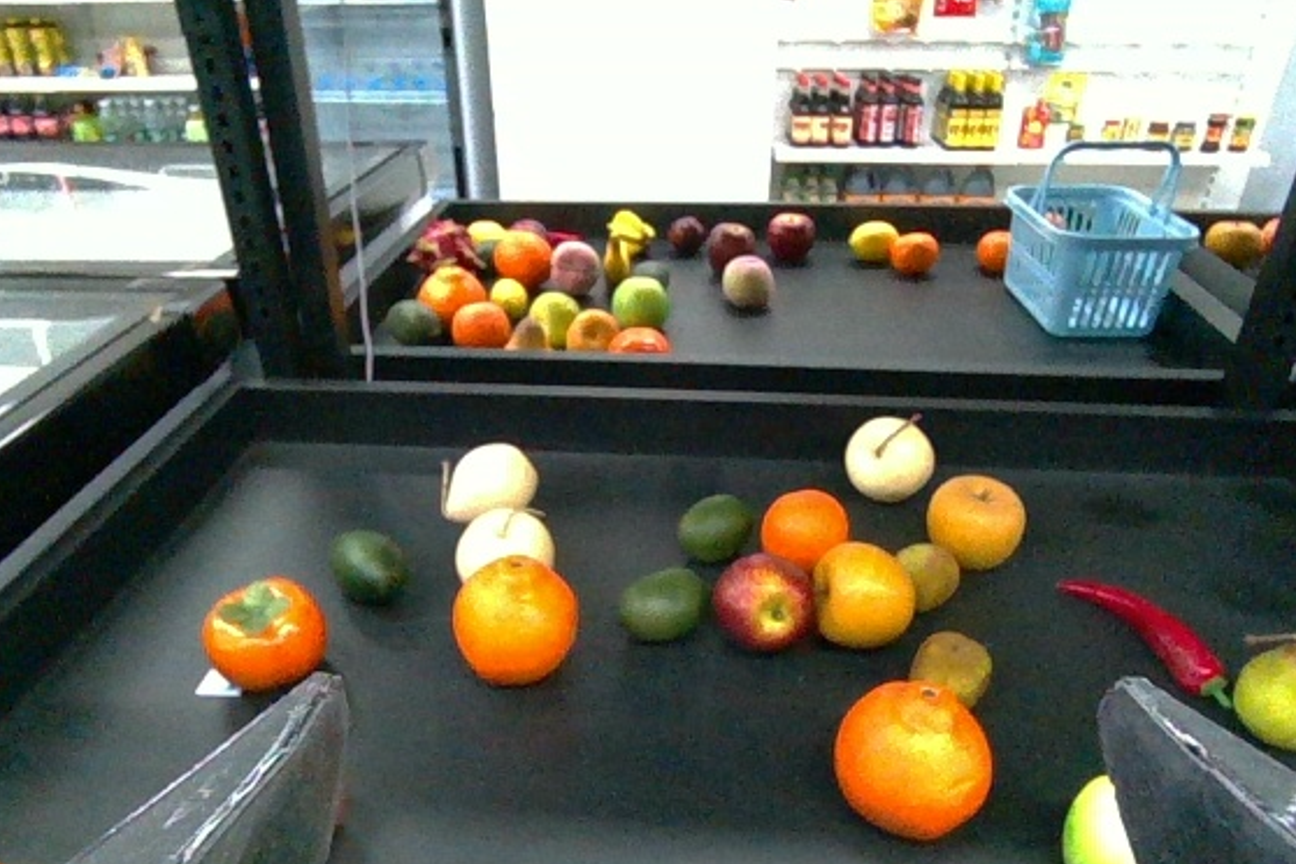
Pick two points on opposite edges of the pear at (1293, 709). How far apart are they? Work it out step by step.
Actual size ≈ 8.5 cm
Edges: (1293, 635), (1293, 751)
Size in the image = 751 − 635 = 116 px
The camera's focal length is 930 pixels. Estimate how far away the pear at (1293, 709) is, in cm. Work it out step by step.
Depth = focal length × actual size ÷ size in the image = 930 × 8.5 ÷ 116 = 68.1 cm
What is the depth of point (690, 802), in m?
0.640
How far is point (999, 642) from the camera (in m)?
0.781
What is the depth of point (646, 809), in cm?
63.5
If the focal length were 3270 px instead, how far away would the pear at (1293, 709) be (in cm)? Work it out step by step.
Depth = focal length × actual size ÷ size in the image = 3270 × 8.5 ÷ 116 = 239.6 cm
